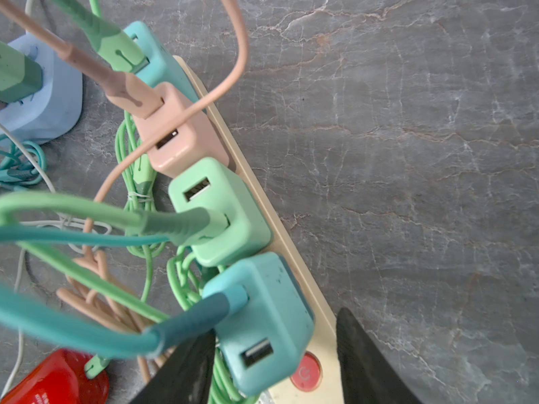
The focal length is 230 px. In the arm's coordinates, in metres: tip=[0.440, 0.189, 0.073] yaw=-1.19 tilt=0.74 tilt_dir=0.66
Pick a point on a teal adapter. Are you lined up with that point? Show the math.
Teal adapter: at (265, 334)
Where the gripper would land if lowered straight down: (272, 325)
Gap right in the picture ≈ 0.000 m
Gap up in the picture ≈ -0.001 m
Picture right, in the arm's axes = (cos(yaw), sin(yaw)) = (cos(-1.19), sin(-1.19)) = (0.372, -0.928)
Picture up, in the arm's axes = (-sin(yaw), cos(yaw)) = (0.928, 0.372)
Move = gap right × picture right + gap up × picture up = 0.000 × (0.372, -0.928) + (-0.001) × (0.928, 0.372) = (-0.001, 0.000) m
New position = tip + move = (0.440, 0.189) + (-0.001, 0.000) = (0.439, 0.189) m
Distance to move = √((-0.001)² + 0.000²) = 0.001 m
Lined up (within 0.02 m)? 0.001 < 0.02, so yes
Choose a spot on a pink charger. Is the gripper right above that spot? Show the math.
Pink charger: at (191, 143)
Where the gripper would land if lowered straight down: (272, 325)
Gap right in the picture ≈ -0.040 m
Gap up in the picture ≈ 0.076 m
Picture right, in the arm's axes = (cos(yaw), sin(yaw)) = (cos(-1.19), sin(-1.19)) = (0.372, -0.928)
Picture up, in the arm's axes = (-sin(yaw), cos(yaw)) = (0.928, 0.372)
Move = gap right × picture right + gap up × picture up = -0.040 × (0.372, -0.928) + 0.076 × (0.928, 0.372) = (0.056, 0.065) m
New position = tip + move = (0.440, 0.189) + (0.056, 0.065) = (0.496, 0.254) m
Distance to move = √(0.056² + 0.065²) = 0.086 m
Lined up (within 0.02 m)? 0.086 ≥ 0.02, so no
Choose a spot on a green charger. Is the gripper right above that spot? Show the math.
Green charger: at (9, 69)
Where the gripper would land if lowered straight down: (272, 325)
Gap right in the picture ≈ -0.216 m
Gap up in the picture ≈ 0.158 m
Picture right, in the arm's axes = (cos(yaw), sin(yaw)) = (cos(-1.19), sin(-1.19)) = (0.372, -0.928)
Picture up, in the arm's axes = (-sin(yaw), cos(yaw)) = (0.928, 0.372)
Move = gap right × picture right + gap up × picture up = -0.216 × (0.372, -0.928) + 0.158 × (0.928, 0.372) = (0.066, 0.259) m
New position = tip + move = (0.440, 0.189) + (0.066, 0.259) = (0.506, 0.448) m
Distance to move = √(0.066² + 0.259²) = 0.267 m
Lined up (within 0.02 m)? 0.267 ≥ 0.02, so no
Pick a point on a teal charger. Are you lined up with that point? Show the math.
Teal charger: at (162, 70)
Where the gripper would land if lowered straight down: (272, 325)
Gap right in the picture ≈ -0.061 m
Gap up in the picture ≈ 0.119 m
Picture right, in the arm's axes = (cos(yaw), sin(yaw)) = (cos(-1.19), sin(-1.19)) = (0.372, -0.928)
Picture up, in the arm's axes = (-sin(yaw), cos(yaw)) = (0.928, 0.372)
Move = gap right × picture right + gap up × picture up = -0.061 × (0.372, -0.928) + 0.119 × (0.928, 0.372) = (0.088, 0.101) m
New position = tip + move = (0.440, 0.189) + (0.088, 0.101) = (0.528, 0.290) m
Distance to move = √(0.088² + 0.101²) = 0.134 m
Lined up (within 0.02 m)? 0.134 ≥ 0.02, so no
